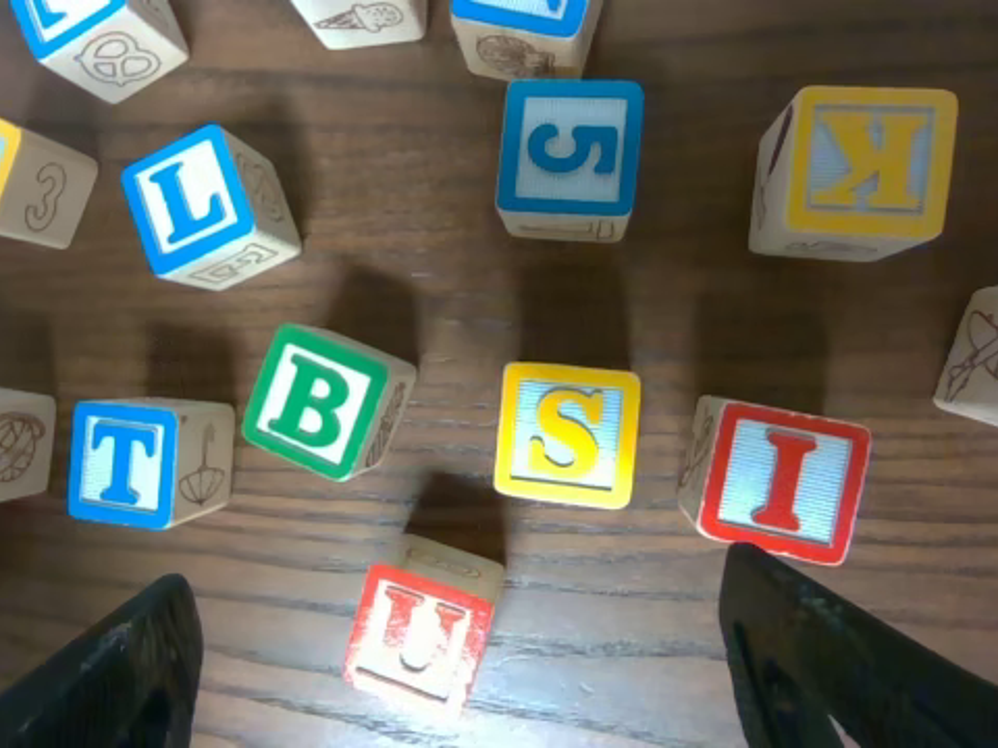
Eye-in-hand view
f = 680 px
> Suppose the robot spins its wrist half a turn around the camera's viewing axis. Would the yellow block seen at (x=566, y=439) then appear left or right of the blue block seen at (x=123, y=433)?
left
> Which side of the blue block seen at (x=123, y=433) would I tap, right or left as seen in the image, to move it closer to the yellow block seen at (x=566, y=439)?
left
